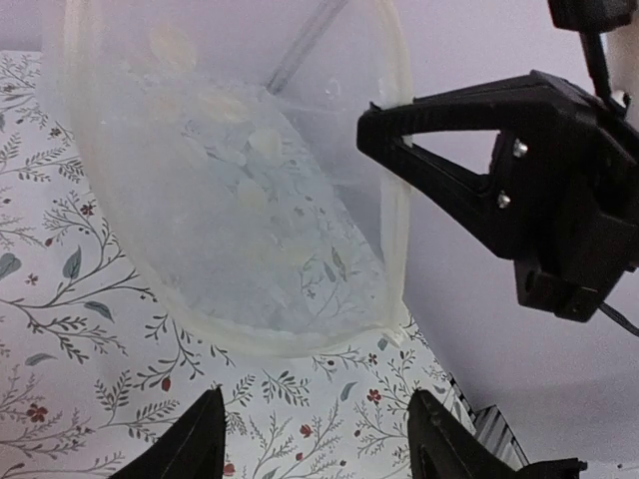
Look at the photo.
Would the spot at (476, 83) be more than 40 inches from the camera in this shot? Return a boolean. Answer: False
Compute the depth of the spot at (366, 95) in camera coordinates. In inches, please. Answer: Somewhere near 21.3 inches.
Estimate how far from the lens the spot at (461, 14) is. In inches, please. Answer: I'd say 16.2 inches.
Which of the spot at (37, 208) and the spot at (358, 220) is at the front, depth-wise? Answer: The spot at (37, 208), I think.
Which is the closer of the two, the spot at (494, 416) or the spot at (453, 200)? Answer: That's the spot at (453, 200).
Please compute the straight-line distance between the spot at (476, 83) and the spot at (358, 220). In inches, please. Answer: About 11.0 inches, straight-line.
